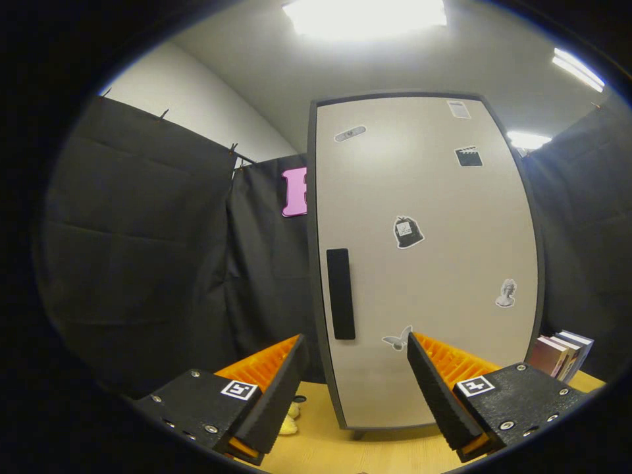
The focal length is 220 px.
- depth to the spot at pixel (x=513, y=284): 20 centimetres
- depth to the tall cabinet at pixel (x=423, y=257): 25 centimetres
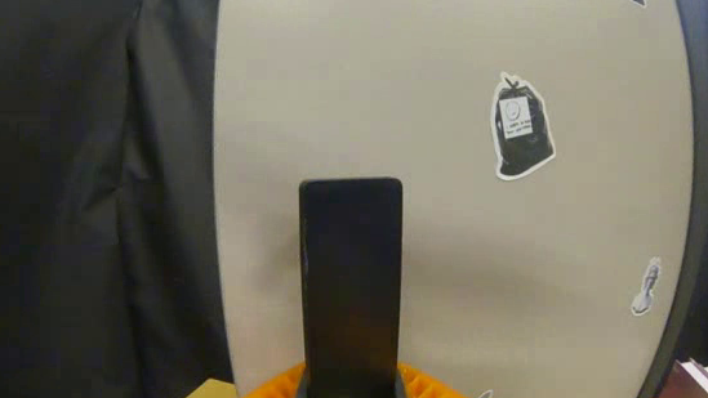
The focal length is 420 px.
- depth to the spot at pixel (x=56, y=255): 82 centimetres
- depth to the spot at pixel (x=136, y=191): 101 centimetres
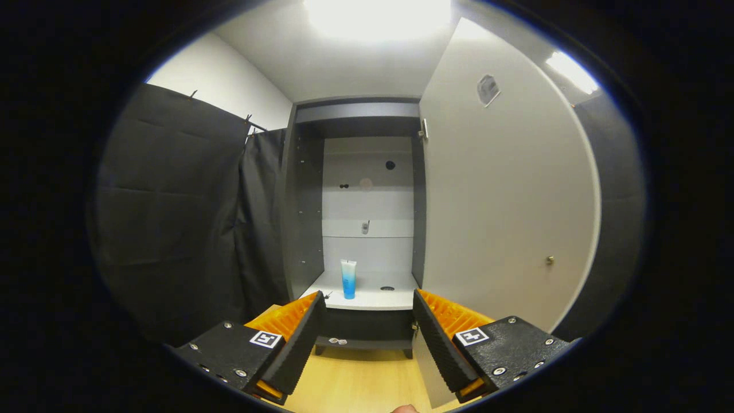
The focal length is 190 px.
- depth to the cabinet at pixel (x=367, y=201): 71 centimetres
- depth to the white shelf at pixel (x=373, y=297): 50 centimetres
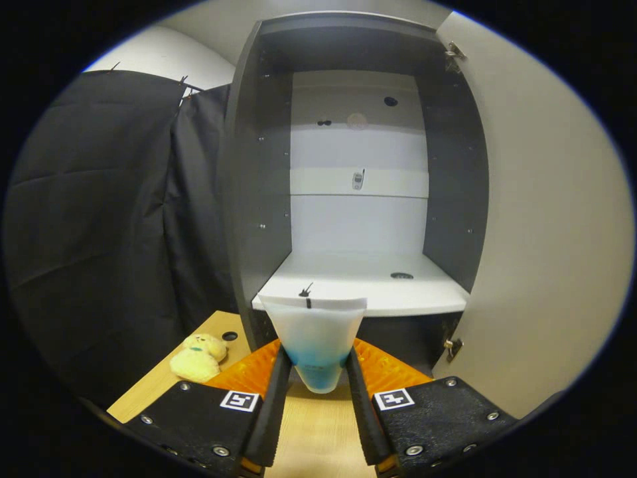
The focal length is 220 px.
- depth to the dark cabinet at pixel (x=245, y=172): 28 centimetres
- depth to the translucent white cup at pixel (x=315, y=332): 10 centimetres
